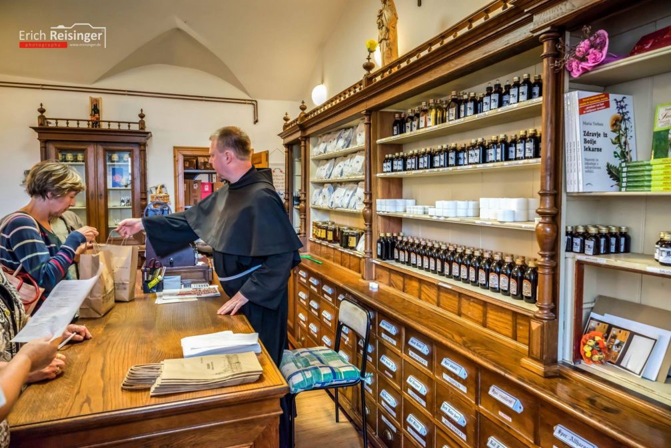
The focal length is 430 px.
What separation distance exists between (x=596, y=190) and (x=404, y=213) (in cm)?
142

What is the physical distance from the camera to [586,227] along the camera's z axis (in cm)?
156

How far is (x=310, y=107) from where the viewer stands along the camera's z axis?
19.4 ft

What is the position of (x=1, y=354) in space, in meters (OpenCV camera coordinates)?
(-0.77, 0.30, 0.98)

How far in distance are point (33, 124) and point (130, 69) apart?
1.36 m

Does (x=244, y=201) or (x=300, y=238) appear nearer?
(x=244, y=201)

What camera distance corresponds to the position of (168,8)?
4711 mm

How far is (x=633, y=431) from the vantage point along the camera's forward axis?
1190 mm

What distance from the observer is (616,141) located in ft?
5.05

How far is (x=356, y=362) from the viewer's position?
113 inches

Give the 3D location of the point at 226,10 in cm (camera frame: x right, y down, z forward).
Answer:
(-120, -235, 472)

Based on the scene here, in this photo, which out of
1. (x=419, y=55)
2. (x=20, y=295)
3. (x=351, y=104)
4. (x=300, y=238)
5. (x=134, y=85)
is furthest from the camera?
(x=134, y=85)

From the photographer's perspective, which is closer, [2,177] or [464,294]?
[464,294]

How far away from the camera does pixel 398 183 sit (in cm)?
309

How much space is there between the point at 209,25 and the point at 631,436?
5304 millimetres

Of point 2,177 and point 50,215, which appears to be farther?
point 2,177

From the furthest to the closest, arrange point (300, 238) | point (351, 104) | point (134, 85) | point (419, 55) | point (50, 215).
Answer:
1. point (134, 85)
2. point (300, 238)
3. point (351, 104)
4. point (419, 55)
5. point (50, 215)

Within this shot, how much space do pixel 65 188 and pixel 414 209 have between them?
1902 mm

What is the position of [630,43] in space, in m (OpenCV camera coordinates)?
(1.05, -0.65, 1.53)

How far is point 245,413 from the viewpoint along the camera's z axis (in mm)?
1278

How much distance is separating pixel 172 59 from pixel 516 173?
5063mm

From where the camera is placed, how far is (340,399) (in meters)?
3.13

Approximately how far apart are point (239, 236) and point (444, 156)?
121cm
